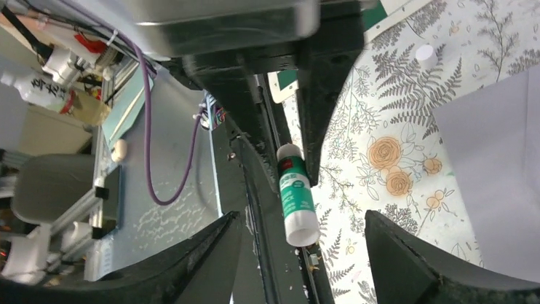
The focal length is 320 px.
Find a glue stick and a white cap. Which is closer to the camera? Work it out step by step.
Glue stick: pixel (302, 230), depth ≈ 17.4 cm
White cap: pixel (426, 57), depth ≈ 34.3 cm
Compare the depths: 17.4 < 34.3
Closer: glue stick
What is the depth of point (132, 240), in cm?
63.1
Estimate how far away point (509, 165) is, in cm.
28.5
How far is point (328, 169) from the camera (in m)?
0.40
